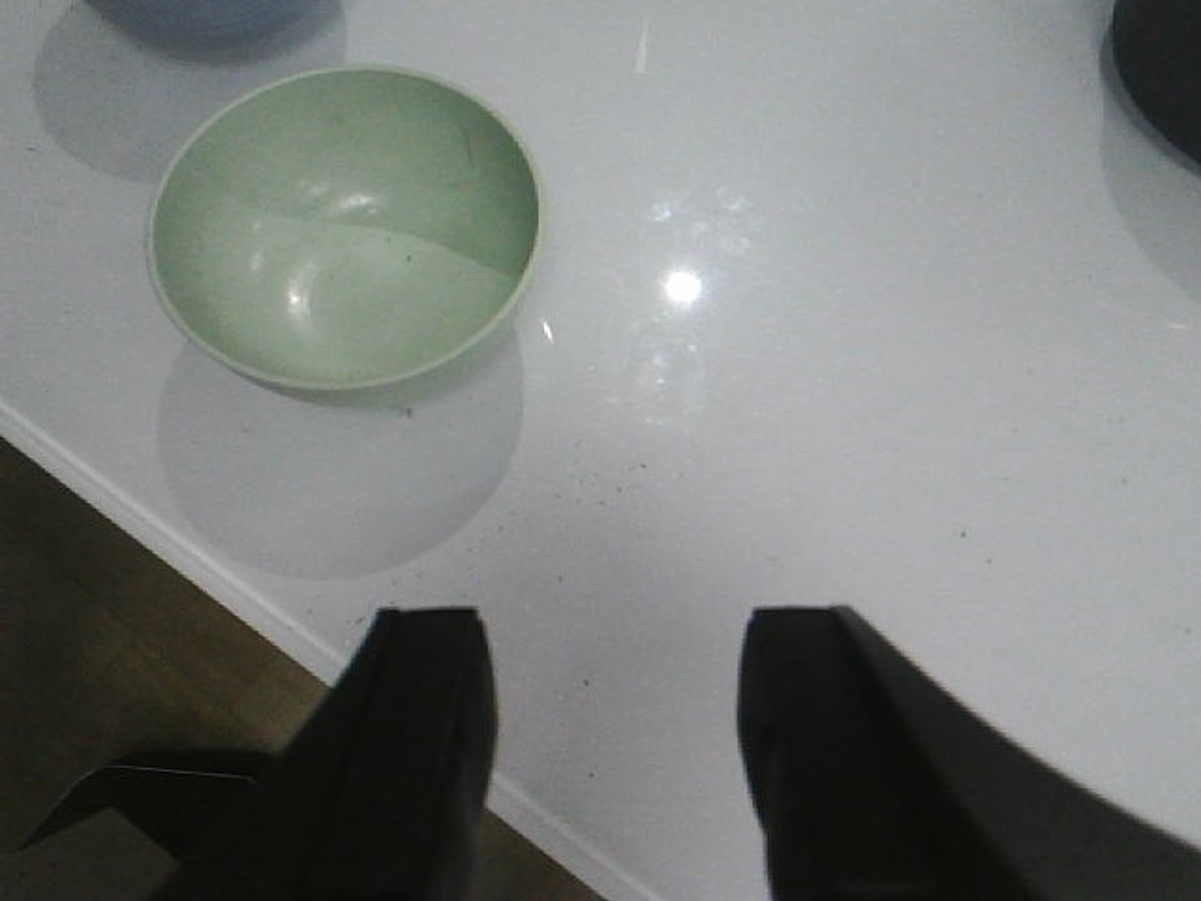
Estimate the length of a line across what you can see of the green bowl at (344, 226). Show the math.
Real size ~ 12.8 cm
Edge pixels: (151, 229), (537, 229)
Apparent size = 537 - 151 = 386 px
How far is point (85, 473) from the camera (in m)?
0.34
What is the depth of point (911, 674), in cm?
9.2
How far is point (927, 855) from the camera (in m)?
0.07
